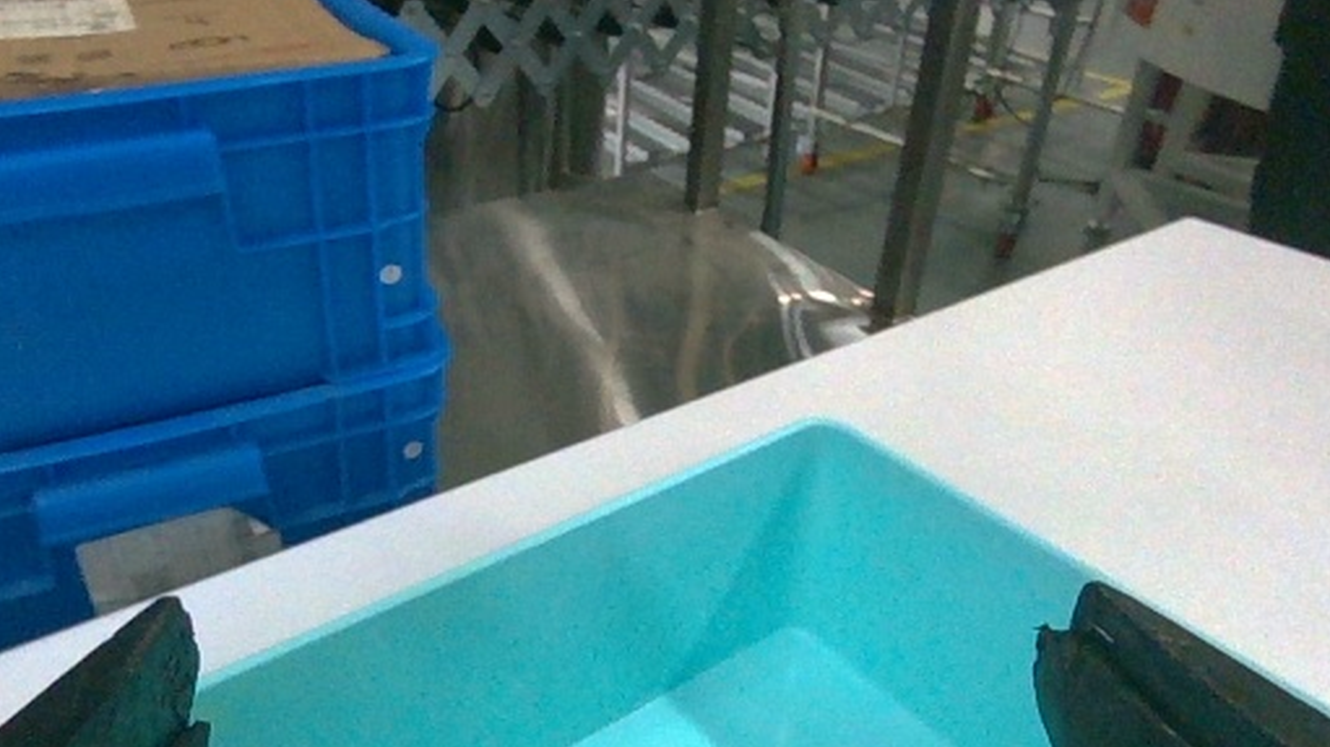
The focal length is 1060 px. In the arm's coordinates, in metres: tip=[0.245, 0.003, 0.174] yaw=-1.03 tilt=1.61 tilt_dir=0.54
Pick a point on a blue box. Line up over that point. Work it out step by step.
Blue box: at (727, 711)
Spot straight below the gripper: below the picture
Error right in the picture ≈ 0.063 m
Error up in the picture ≈ 0.219 m
Picture right, in the arm's axes = (cos(yaw), sin(yaw)) = (cos(-1.03), sin(-1.03)) = (0.515, -0.857)
Picture up, in the arm's axes = (-sin(yaw), cos(yaw)) = (0.857, 0.515)
Move = error right × picture right + error up × picture up = 0.063 × (0.515, -0.857) + 0.219 × (0.857, 0.515) = (0.220, 0.059) m
Goal = tip + move = (0.245, 0.003) + (0.220, 0.059) = (0.465, 0.062) m
Length of the move = √(0.220² + 0.059²) = 0.228 m
Lined up already (within 0.02 m)? 0.228 ≥ 0.02, so no
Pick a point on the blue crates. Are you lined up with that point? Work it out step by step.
Blue crates: at (79, 271)
Spot straight below the gripper: below the picture
Error right in the picture ≈ -0.207 m
Error up in the picture ≈ 0.346 m
Picture right, in the arm's axes = (cos(yaw), sin(yaw)) = (cos(-1.03), sin(-1.03)) = (0.515, -0.857)
Picture up, in the arm's axes = (-sin(yaw), cos(yaw)) = (0.857, 0.515)
Move = error right × picture right + error up × picture up = -0.207 × (0.515, -0.857) + 0.346 × (0.857, 0.515) = (0.190, 0.356) m
Goal = tip + move = (0.245, 0.003) + (0.190, 0.356) = (0.435, 0.359) m
Length of the move = √(0.190² + 0.356²) = 0.404 m
Lined up (within 0.02 m)? 0.404 ≥ 0.02, so no
